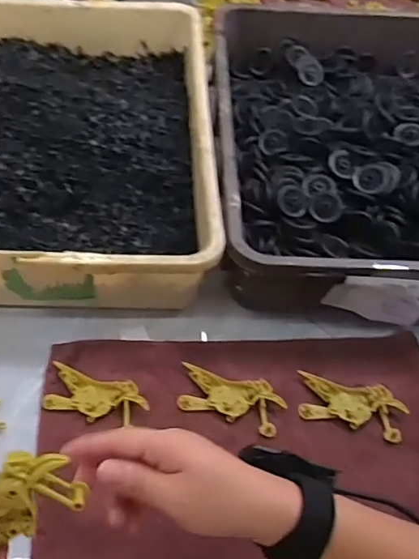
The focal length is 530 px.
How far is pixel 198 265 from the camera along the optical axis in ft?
1.728

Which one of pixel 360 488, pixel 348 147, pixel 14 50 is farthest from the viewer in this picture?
pixel 14 50

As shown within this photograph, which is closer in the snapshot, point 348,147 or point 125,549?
point 125,549

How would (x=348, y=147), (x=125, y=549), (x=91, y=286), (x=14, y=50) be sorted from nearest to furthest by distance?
(x=125, y=549) < (x=91, y=286) < (x=348, y=147) < (x=14, y=50)

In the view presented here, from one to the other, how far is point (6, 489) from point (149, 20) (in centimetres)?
75.1

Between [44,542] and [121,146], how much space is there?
1.549 feet

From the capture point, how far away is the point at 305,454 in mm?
507

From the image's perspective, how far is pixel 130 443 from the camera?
34.0cm

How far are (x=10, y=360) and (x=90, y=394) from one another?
0.106 meters

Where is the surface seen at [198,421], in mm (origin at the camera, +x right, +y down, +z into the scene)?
(-11, 140, 516)

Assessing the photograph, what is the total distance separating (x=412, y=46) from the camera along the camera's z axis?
0.954m

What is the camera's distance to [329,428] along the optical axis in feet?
1.727

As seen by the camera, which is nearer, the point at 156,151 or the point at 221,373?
the point at 221,373

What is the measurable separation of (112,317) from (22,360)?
108mm

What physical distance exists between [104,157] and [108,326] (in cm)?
22.7

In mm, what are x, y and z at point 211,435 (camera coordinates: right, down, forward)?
(3, 152, 509)

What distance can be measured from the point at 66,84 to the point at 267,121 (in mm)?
271

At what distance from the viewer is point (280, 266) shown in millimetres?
547

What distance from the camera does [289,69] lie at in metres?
0.881

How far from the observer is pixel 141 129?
0.707 meters

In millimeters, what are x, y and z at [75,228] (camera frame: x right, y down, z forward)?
(-162, -62, 645)

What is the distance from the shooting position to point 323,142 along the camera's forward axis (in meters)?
0.701

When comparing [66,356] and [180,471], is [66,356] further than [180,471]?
Yes
